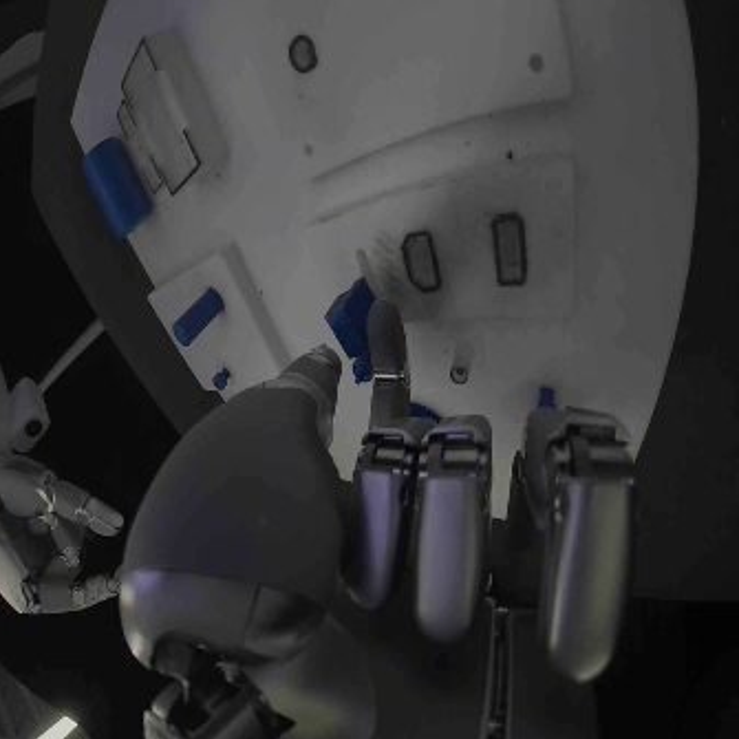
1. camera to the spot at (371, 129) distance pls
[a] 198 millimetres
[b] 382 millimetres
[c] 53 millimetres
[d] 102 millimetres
[d] 102 millimetres
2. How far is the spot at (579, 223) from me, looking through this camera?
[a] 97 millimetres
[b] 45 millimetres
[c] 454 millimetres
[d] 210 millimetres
[a] 97 millimetres
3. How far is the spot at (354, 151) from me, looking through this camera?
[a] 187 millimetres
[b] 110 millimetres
[b] 110 millimetres
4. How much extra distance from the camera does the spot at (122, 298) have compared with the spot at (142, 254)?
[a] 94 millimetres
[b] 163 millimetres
[a] 94 millimetres
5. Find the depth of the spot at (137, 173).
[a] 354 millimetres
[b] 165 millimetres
[b] 165 millimetres
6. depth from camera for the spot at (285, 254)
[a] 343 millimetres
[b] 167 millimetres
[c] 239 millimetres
[b] 167 millimetres
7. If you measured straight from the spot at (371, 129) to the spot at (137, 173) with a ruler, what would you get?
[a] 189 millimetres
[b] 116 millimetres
[a] 189 millimetres
